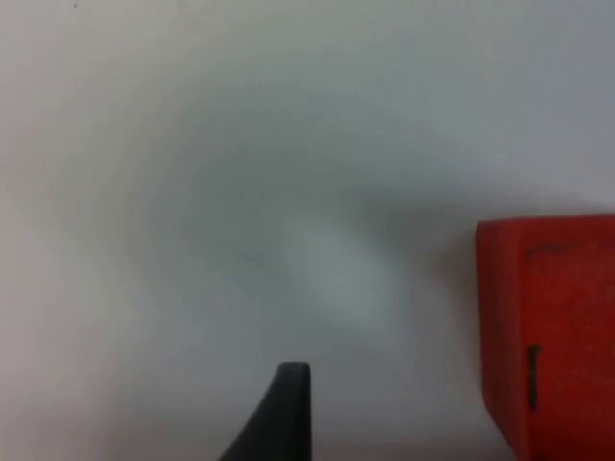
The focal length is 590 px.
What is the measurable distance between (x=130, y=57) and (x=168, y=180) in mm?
37

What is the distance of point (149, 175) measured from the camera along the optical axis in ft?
0.564

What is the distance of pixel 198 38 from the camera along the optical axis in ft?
0.557

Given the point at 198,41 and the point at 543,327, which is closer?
the point at 543,327

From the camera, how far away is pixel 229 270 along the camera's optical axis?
16.9 cm

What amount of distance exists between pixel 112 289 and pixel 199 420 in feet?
0.150

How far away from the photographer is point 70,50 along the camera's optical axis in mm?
174

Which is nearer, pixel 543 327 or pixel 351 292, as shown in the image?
pixel 543 327

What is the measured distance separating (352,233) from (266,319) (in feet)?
0.113

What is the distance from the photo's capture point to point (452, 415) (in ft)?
0.533

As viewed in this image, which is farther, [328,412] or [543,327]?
[328,412]

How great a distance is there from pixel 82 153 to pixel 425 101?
0.328 feet

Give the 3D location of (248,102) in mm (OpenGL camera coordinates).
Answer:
(-18, 40, -168)

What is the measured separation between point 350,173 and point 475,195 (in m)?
0.035

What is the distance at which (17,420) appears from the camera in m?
0.178

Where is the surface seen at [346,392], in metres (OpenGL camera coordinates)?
(0.010, -0.042, -0.166)

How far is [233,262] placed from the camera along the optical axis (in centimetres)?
16.9

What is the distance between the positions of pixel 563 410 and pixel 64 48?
0.162 m

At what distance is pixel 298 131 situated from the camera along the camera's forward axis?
0.546 ft

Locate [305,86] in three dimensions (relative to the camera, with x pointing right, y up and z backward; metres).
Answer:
(-0.002, 0.043, -0.166)

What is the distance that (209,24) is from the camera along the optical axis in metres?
0.169
